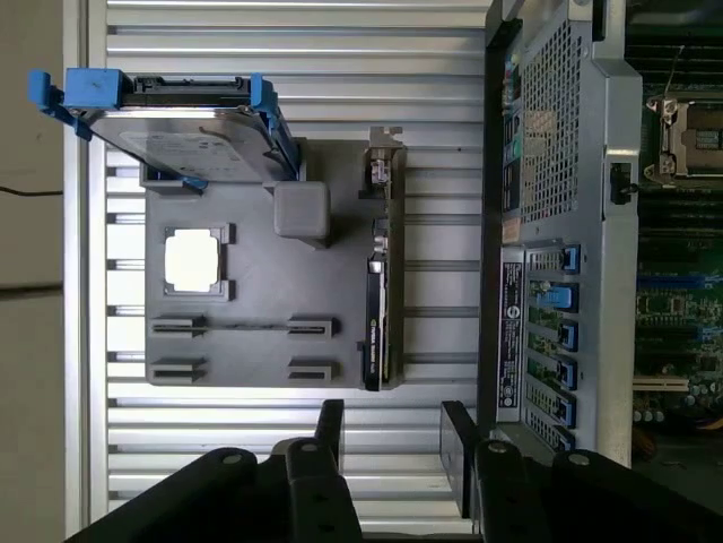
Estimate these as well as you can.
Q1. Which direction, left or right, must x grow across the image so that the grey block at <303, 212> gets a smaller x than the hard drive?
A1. left

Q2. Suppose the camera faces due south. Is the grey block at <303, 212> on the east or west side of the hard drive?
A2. west

